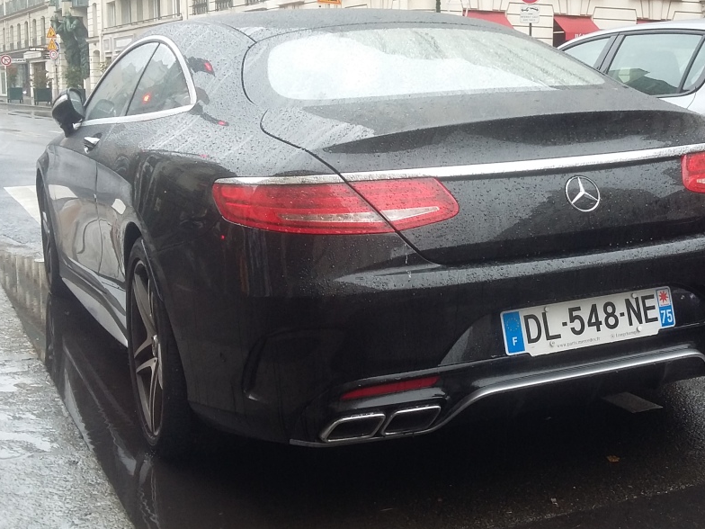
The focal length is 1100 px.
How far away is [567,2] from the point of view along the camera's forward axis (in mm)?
32851

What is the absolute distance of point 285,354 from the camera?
9.29 feet

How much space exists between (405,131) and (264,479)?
1.21 meters

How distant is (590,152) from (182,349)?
4.25 feet

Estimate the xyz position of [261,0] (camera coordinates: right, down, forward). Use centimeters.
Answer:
(-330, -958, 4008)

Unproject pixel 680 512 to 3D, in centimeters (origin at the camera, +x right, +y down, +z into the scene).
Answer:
(92, 70, 305)

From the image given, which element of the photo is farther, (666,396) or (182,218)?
(666,396)

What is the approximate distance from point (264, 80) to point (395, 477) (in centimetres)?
130

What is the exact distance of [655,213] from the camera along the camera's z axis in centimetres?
307

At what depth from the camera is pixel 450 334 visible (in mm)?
2841

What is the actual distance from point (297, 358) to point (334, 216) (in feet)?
1.23

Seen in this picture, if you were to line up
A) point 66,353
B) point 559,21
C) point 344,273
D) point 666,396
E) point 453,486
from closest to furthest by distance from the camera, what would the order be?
point 344,273 < point 453,486 < point 666,396 < point 66,353 < point 559,21

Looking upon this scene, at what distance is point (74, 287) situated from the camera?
5239mm

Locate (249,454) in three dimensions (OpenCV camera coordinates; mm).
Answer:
(-335, 622, 3645)

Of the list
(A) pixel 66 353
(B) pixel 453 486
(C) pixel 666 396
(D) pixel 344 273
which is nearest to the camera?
(D) pixel 344 273

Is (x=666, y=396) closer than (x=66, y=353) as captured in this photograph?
Yes

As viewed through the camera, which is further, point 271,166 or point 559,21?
point 559,21

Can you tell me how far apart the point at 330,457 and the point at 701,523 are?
1.21 metres

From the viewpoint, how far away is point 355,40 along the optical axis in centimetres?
376

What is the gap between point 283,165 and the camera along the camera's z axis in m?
2.89

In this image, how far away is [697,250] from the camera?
122 inches

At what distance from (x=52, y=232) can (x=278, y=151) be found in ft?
10.4

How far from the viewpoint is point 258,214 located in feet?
9.35
